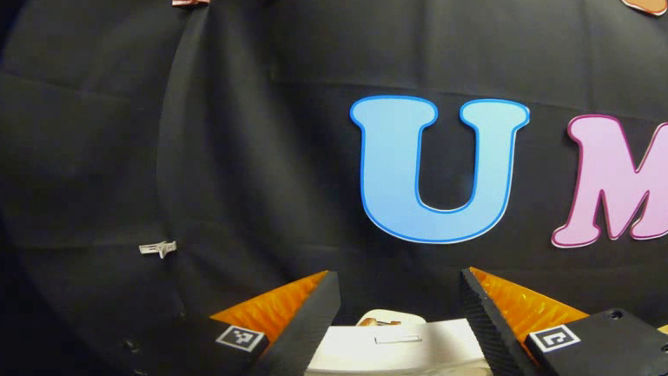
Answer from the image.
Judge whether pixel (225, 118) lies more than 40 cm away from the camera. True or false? True.
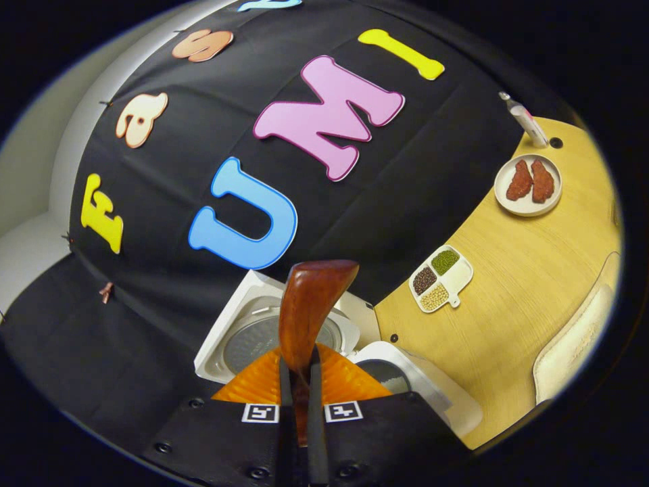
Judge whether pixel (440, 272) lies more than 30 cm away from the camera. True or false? True.
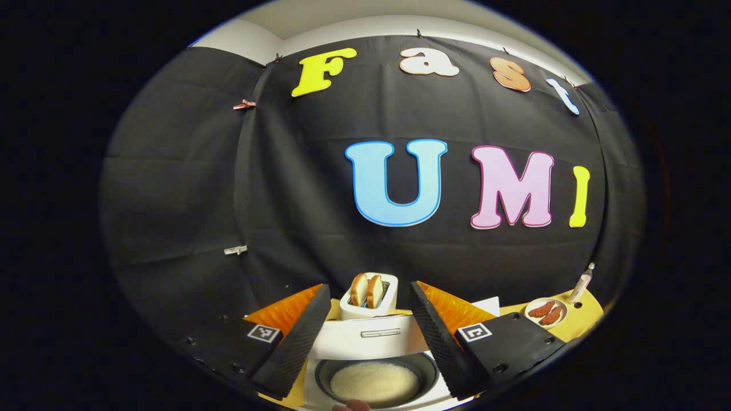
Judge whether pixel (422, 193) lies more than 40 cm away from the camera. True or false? True.
